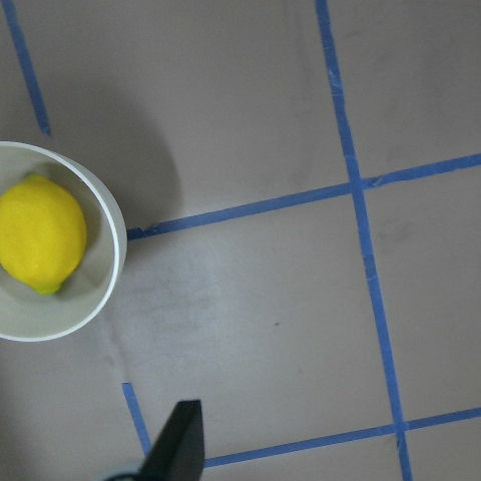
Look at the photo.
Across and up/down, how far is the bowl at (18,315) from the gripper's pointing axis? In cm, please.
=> left by 24.4 centimeters, down by 2.6 centimeters
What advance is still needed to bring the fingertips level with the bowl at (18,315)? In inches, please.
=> 8.3 inches
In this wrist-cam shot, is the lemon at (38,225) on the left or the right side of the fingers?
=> left
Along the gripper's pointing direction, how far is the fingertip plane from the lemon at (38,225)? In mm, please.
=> 194 millimeters
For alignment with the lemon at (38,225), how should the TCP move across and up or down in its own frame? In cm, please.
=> left by 21.4 centimeters, up by 4.7 centimeters
